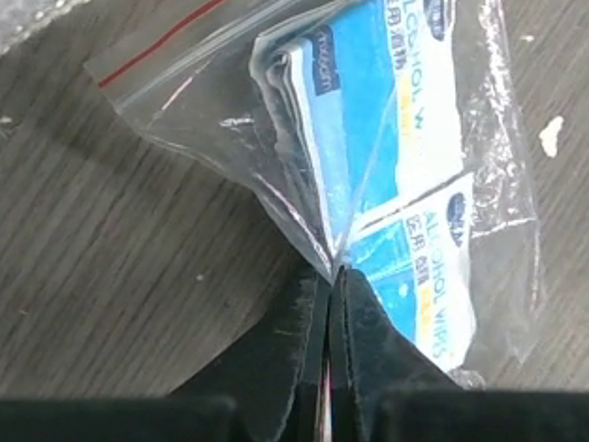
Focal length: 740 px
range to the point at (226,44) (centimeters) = 14
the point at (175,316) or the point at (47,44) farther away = point at (175,316)
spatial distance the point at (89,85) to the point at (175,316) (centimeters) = 6
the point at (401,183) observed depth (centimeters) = 16
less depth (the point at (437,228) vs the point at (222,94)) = point at (222,94)
